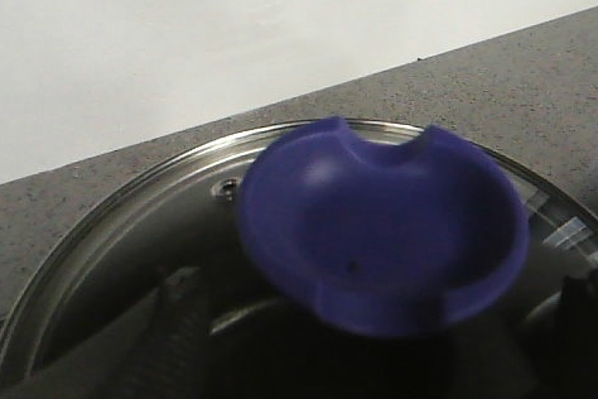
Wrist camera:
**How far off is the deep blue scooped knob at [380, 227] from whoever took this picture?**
Approximately 13.6 cm

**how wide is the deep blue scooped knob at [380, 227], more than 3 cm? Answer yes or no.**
Yes

